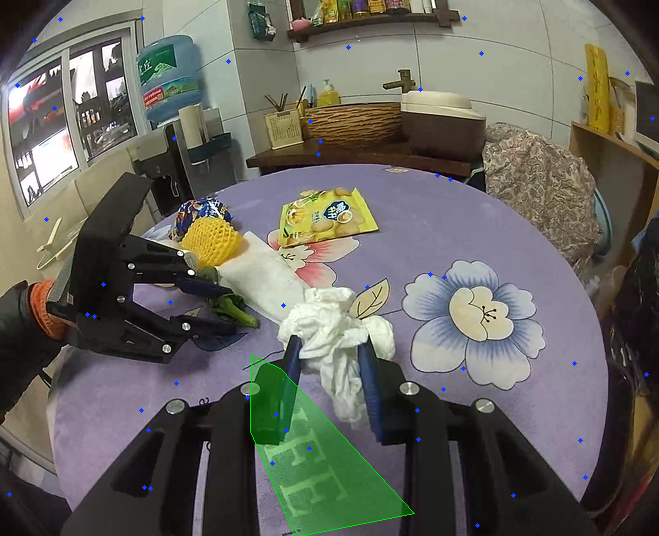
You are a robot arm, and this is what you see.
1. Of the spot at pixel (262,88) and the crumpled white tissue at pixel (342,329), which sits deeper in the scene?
The spot at pixel (262,88).
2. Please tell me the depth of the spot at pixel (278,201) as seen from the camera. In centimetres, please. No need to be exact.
Approximately 43cm.
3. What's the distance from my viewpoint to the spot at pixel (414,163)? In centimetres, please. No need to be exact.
Approximately 61cm.
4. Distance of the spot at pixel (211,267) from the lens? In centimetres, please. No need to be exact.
Approximately 28cm.
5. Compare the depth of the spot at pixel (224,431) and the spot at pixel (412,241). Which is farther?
The spot at pixel (412,241).
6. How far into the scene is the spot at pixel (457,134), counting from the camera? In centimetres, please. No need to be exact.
Approximately 50cm.
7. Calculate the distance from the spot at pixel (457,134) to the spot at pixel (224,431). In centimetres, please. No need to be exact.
Approximately 69cm.
